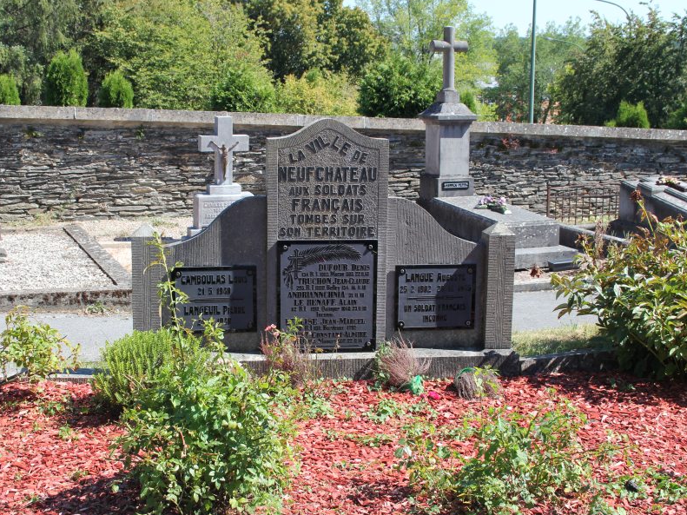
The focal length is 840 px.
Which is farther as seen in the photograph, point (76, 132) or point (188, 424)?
point (76, 132)

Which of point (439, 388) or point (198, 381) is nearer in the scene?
point (198, 381)

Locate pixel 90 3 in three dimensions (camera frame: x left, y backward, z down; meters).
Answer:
(10.16, -33.60, -10.19)

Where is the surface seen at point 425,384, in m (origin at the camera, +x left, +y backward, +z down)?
(-0.60, -6.13, 0.93)

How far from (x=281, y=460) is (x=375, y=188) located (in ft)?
8.81

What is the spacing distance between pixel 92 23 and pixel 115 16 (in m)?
3.13

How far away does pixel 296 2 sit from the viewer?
1658 inches

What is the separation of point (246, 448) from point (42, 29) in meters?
32.1

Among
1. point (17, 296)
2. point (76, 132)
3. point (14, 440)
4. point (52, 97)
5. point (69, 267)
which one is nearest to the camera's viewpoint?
point (14, 440)

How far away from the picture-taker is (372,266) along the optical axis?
627 cm

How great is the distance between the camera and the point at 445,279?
6.37 m

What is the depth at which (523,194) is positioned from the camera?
18.1 metres

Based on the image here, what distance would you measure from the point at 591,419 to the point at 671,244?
17.5 feet

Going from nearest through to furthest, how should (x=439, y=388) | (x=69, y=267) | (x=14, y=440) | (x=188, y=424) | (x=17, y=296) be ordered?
(x=188, y=424), (x=14, y=440), (x=439, y=388), (x=17, y=296), (x=69, y=267)

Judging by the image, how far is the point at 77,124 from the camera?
1543cm

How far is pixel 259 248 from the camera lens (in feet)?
20.2

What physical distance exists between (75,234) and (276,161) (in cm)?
872

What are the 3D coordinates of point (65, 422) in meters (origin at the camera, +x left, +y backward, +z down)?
(1.74, -5.21, 1.03)

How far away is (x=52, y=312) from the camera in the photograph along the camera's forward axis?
9.16 metres

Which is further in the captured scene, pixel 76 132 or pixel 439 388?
pixel 76 132

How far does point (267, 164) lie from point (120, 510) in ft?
9.16

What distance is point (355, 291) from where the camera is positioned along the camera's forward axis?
628 centimetres

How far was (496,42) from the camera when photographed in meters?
75.9
